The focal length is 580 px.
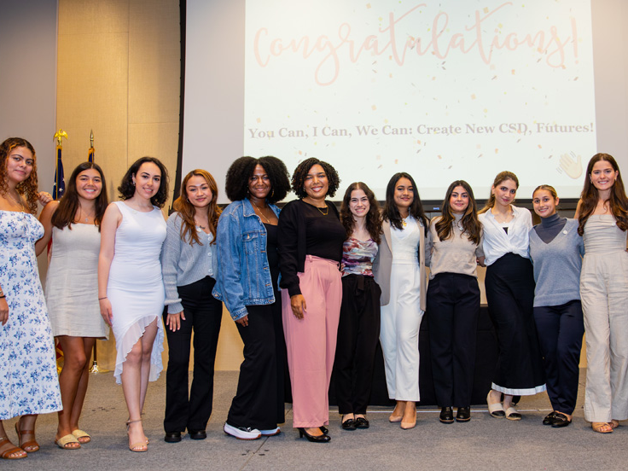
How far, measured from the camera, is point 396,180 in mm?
3622

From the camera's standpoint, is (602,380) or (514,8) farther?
(514,8)

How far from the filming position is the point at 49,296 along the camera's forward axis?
3.20m

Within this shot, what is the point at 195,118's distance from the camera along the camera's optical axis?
218 inches

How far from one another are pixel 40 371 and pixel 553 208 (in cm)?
302

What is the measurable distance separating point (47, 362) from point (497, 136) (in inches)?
156

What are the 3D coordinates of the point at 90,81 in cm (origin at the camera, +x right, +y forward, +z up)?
(-241, 644, 167)

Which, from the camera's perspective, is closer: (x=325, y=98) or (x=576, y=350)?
(x=576, y=350)

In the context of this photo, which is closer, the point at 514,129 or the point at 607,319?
the point at 607,319

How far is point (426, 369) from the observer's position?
3889 mm

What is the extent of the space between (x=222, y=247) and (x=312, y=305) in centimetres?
58

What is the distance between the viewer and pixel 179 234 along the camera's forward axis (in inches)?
127

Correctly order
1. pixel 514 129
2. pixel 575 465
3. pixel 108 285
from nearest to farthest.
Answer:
pixel 575 465
pixel 108 285
pixel 514 129

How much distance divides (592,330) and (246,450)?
206 centimetres

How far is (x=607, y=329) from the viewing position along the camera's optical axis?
3237 mm

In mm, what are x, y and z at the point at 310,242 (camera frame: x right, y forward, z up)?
(-20, 3270, -41)

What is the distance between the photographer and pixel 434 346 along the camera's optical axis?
356 cm

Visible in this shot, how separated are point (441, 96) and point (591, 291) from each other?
255 centimetres

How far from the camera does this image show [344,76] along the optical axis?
5368mm

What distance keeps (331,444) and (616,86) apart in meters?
4.10

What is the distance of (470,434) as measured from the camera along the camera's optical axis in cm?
318

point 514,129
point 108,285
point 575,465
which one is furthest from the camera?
point 514,129

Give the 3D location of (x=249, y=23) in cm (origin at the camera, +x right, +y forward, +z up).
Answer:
(-61, 556, 202)
